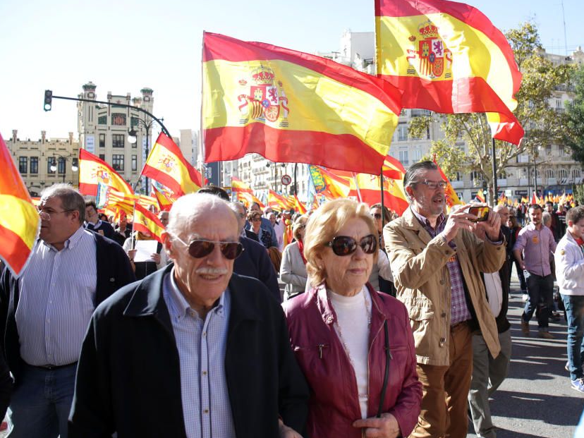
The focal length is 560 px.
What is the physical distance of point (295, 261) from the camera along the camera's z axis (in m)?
6.21

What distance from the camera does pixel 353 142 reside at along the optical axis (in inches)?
219

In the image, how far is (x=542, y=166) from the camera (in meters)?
59.1

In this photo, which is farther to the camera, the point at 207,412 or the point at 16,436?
the point at 16,436

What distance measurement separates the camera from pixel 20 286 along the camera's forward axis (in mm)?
3505

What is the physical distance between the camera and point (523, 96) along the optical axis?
2790 cm

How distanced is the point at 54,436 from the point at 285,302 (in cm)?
177

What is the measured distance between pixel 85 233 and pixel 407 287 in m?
2.16

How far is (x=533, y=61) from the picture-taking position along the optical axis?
90.5 ft

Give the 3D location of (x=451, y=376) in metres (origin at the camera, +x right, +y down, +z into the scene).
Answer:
(1.13, 1.12, 3.94)

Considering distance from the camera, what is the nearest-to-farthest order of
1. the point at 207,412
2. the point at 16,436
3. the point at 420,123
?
the point at 207,412 → the point at 16,436 → the point at 420,123

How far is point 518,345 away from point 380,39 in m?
4.87

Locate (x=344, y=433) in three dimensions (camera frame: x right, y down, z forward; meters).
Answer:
(0.24, 0.98, 2.56)

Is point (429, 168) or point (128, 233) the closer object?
point (429, 168)

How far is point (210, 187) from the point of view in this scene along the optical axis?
4.88 metres

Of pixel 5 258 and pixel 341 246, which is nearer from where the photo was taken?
pixel 5 258

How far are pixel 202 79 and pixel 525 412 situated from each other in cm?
455

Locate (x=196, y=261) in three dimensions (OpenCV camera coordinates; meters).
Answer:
(-0.39, 0.17, 2.29)

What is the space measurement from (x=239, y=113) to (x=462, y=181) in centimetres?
7682

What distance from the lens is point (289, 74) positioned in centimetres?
578

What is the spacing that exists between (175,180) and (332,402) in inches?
286

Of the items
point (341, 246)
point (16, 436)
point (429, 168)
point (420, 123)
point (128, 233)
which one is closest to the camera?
point (341, 246)

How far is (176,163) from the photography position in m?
9.37
